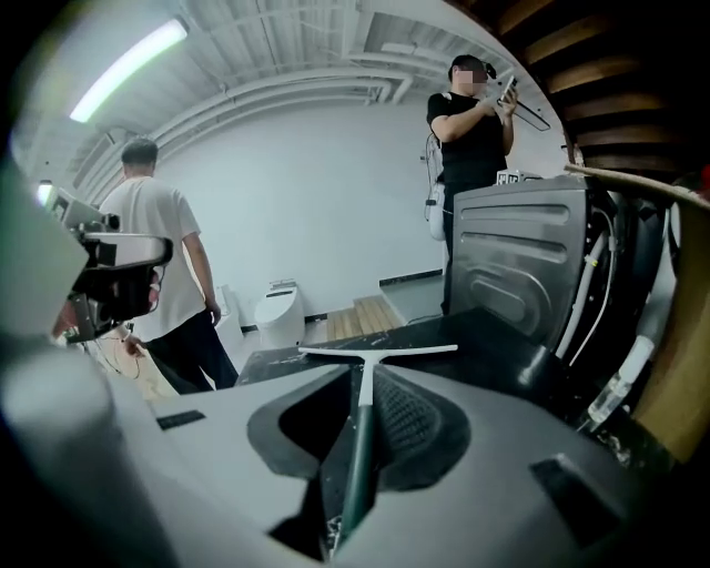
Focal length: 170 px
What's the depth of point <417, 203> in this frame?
About 185 centimetres.
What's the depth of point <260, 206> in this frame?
About 158 centimetres.
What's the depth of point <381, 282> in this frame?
About 207 centimetres.
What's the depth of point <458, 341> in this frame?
About 26 centimetres.
